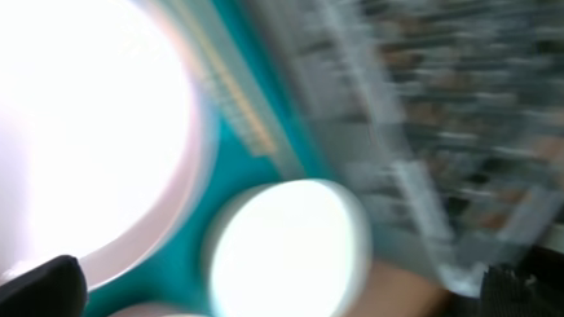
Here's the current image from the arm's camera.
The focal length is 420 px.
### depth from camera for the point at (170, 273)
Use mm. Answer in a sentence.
The point at (170, 273) sits 297 millimetres from the camera.

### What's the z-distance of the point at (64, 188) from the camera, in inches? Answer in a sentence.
The distance from the camera to the point at (64, 188) is 9.9 inches.

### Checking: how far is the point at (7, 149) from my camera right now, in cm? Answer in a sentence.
Relative to the camera, the point at (7, 149) sits at a depth of 23.4 centimetres.

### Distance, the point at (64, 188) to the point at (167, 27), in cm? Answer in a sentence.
The direct distance between the point at (64, 188) and the point at (167, 27) works out to 11.8 centimetres.

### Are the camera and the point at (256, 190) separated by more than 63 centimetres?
no

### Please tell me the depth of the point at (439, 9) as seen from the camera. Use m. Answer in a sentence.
The distance from the camera to the point at (439, 9) is 0.381 metres.

